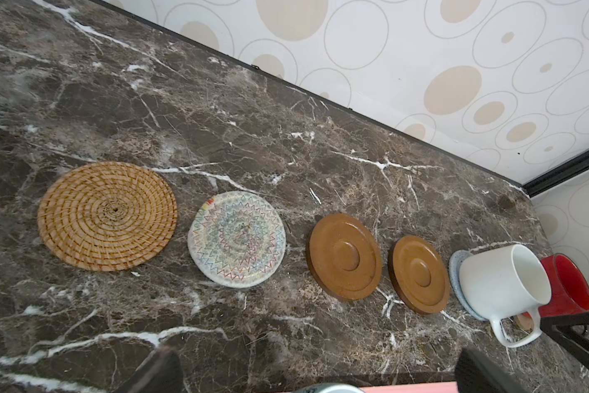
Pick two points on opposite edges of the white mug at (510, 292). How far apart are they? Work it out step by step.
True size ≈ 11.5 cm
Edge pixels: (476, 313), (545, 272)
Apparent size = √((545 − 476)² + (313 − 272)²) = 80 px
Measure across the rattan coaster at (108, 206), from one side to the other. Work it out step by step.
True size ≈ 10.4 cm
Edge pixels: (107, 161), (107, 270)
Apparent size = 270 − 161 = 109 px
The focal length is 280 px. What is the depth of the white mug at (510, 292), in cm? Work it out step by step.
Depth = focal length × true size ÷ apparent size = 280 × 11.5 ÷ 80 = 40.2 cm
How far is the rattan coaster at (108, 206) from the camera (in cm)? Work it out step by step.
Depth = focal length × true size ÷ apparent size = 280 × 10.4 ÷ 109 = 26.7 cm
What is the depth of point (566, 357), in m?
0.507
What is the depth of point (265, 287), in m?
0.307
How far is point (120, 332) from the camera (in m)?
0.233
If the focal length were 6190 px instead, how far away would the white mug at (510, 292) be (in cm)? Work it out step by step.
Depth = focal length × true size ÷ apparent size = 6190 × 11.5 ÷ 80 = 889.8 cm
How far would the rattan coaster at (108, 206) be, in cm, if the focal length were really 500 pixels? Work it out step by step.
Depth = focal length × true size ÷ apparent size = 500 × 10.4 ÷ 109 = 47.7 cm
